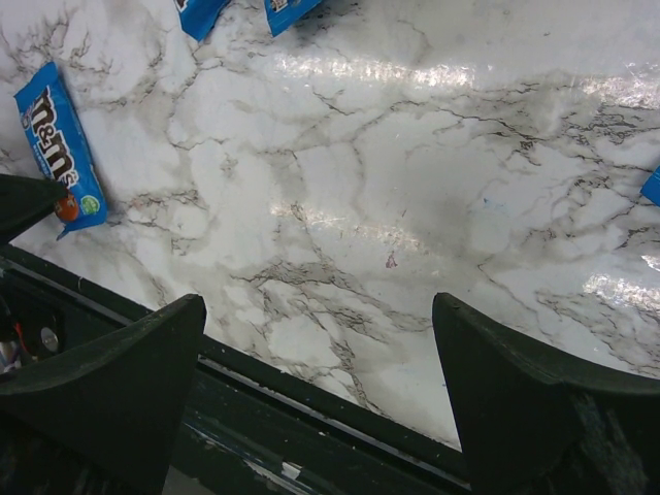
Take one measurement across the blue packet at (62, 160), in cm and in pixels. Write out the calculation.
Actual span: about 13.0 cm
Edge pixels: (35, 74), (84, 227)
Span in the image = sqrt((84 - 35)^2 + (227 - 74)^2) = 161 px
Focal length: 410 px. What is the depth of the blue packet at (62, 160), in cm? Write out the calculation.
Depth = focal length * actual span / span in the image = 410 * 13.0 / 161 = 33.1 cm
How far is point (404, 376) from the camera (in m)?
0.26
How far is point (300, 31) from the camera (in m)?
0.23
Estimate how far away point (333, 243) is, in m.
0.26
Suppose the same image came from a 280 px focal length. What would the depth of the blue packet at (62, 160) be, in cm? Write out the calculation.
Depth = focal length * actual span / span in the image = 280 * 13.0 / 161 = 22.6 cm
